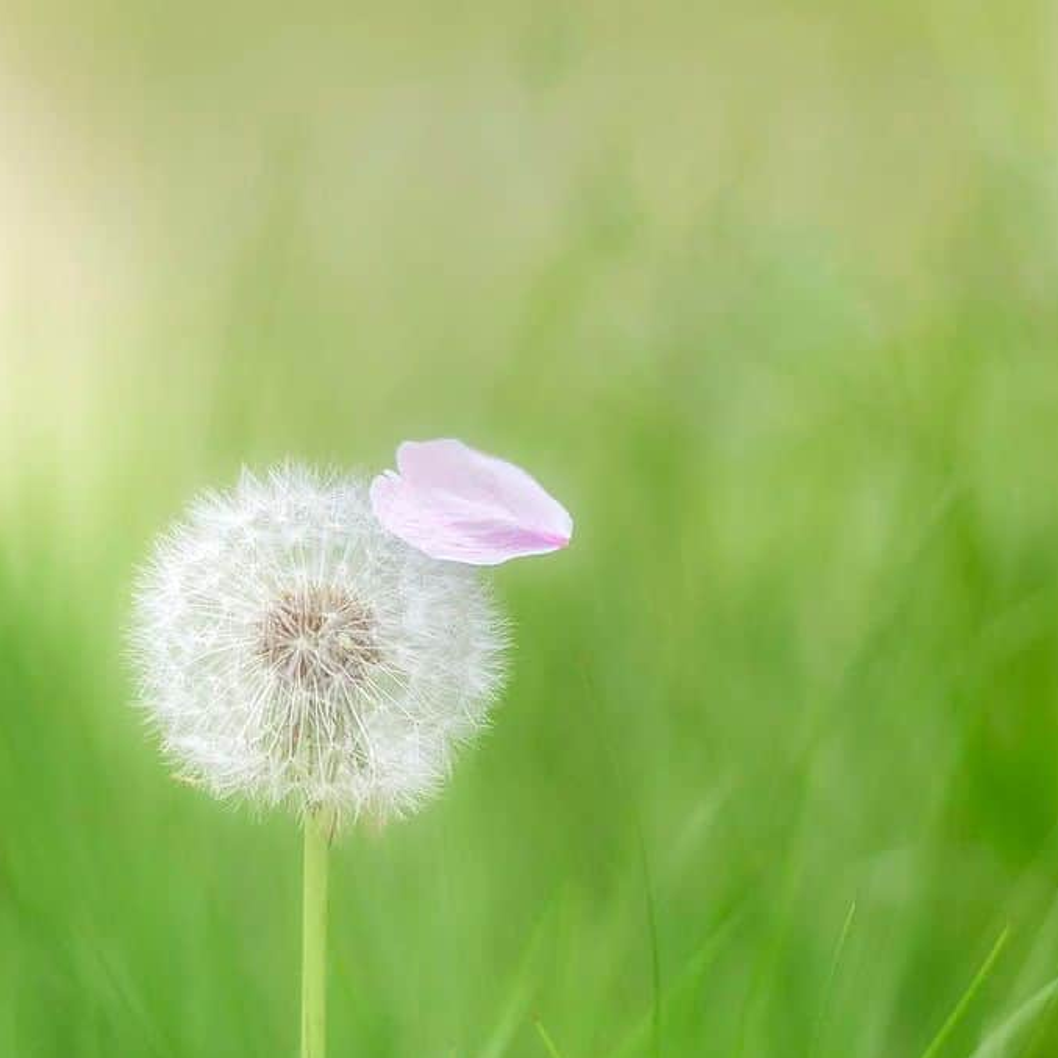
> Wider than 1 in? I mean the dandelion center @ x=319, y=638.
No
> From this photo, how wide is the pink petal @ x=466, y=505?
0.5 in
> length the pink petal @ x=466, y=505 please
0.9 in
